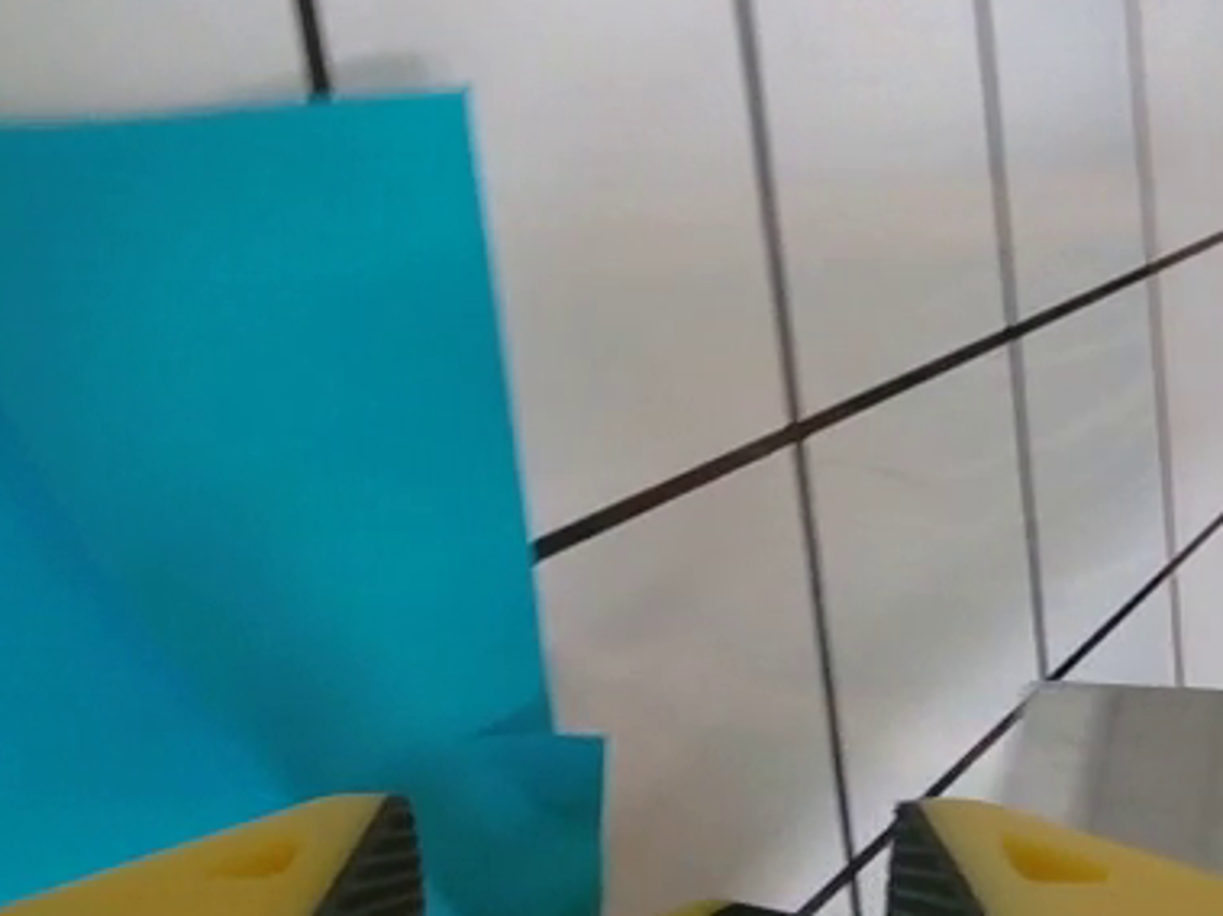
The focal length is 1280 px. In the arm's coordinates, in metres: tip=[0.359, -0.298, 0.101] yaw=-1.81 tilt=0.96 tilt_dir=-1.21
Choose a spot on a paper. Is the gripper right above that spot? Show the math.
Paper: pixel (137, 398)
Going straight down, the gripper lands at: (82, 684)
Offset right in the picture ≈ 0.007 m
Offset up in the picture ≈ 0.035 m
Picture right, in the arm's axes = (cos(yaw), sin(yaw)) = (cos(-1.81), sin(-1.81)) = (-0.237, -0.972)
Picture up, in the arm's axes = (-sin(yaw), cos(yaw)) = (0.972, -0.237)
Move = offset right × picture right + offset up × picture up = 0.007 × (-0.237, -0.972) + 0.035 × (0.972, -0.237) = (0.032, -0.015) m
Target = tip + move = (0.359, -0.298) + (0.032, -0.015) = (0.391, -0.313) m
Distance to move = √(0.032² + (-0.015)²) = 0.035 m
Lined up (within 0.02 m)? 0.035 ≥ 0.02, so no
